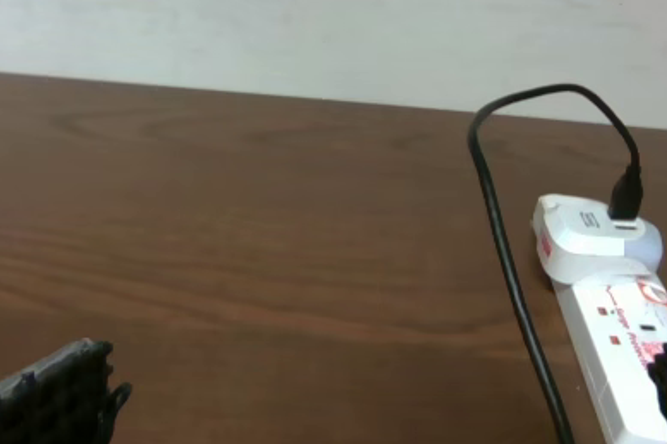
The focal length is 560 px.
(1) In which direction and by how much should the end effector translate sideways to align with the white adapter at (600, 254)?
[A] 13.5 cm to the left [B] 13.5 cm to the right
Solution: [B] 13.5 cm to the right
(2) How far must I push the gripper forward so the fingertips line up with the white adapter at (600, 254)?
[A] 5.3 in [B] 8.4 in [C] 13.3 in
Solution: [B] 8.4 in
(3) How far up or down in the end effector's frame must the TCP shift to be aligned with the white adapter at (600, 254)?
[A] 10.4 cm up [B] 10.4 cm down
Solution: [B] 10.4 cm down
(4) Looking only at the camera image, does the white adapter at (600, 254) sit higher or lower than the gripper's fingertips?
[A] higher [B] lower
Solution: [A] higher
